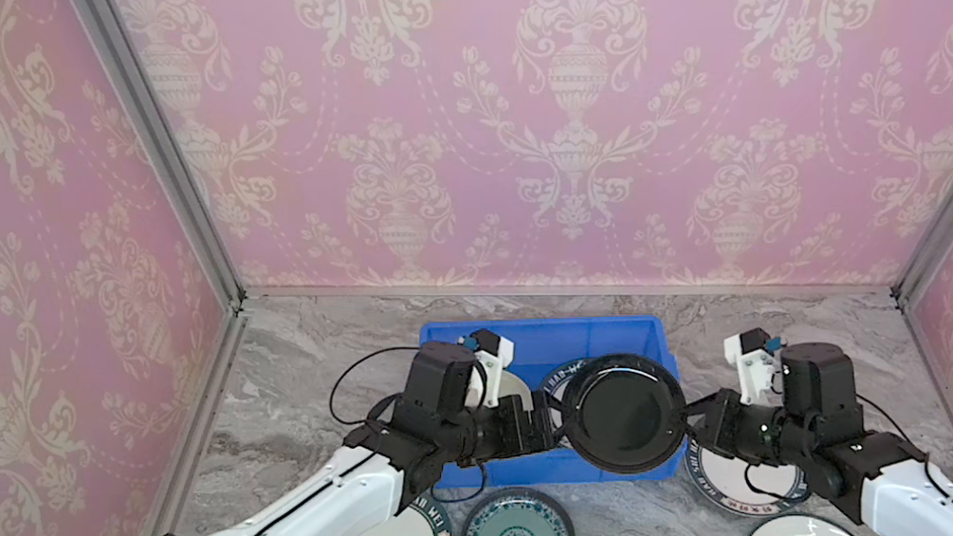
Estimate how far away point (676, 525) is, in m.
0.958
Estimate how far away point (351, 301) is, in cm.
123.5
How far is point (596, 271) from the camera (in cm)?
125.1
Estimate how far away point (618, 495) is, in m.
0.987
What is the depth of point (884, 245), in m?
1.194
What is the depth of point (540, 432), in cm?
76.2
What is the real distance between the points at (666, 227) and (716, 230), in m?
0.085
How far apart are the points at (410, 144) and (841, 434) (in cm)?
72.4
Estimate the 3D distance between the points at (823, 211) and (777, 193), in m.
0.094
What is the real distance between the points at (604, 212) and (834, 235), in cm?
39.5
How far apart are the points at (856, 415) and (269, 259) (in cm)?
97.3
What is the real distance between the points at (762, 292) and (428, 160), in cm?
62.1
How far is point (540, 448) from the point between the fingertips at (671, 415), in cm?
18.7
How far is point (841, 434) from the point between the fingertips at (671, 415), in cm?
22.0
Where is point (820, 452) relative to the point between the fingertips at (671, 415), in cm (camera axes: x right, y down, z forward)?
9.8, 1.8, -20.1
